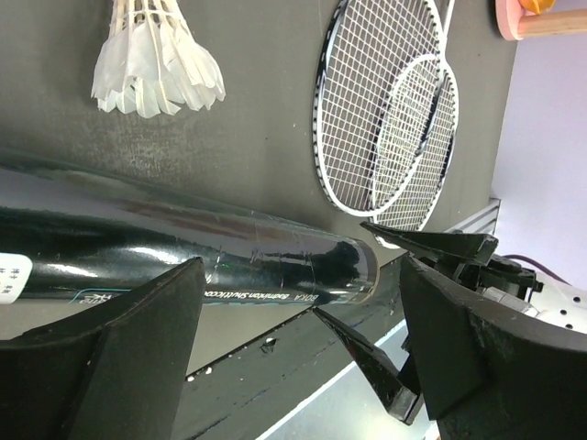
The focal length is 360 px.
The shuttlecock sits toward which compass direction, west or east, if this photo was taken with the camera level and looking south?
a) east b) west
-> a
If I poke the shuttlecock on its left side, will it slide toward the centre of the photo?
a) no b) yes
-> b
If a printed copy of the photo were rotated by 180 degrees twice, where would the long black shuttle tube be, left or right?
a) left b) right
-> a
